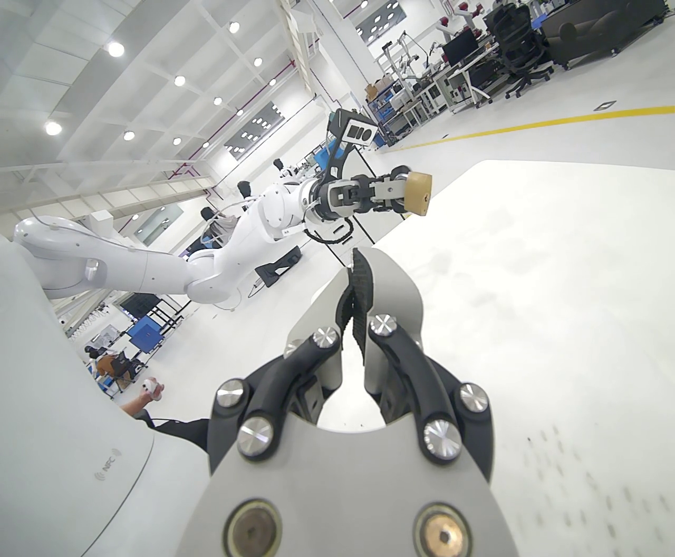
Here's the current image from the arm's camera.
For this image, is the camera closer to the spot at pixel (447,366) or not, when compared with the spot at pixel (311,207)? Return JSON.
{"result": true}
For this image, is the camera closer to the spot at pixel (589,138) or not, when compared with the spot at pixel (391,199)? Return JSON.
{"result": false}
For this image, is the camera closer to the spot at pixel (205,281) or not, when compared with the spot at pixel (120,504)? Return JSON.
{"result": false}
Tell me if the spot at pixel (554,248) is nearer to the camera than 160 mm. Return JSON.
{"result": false}
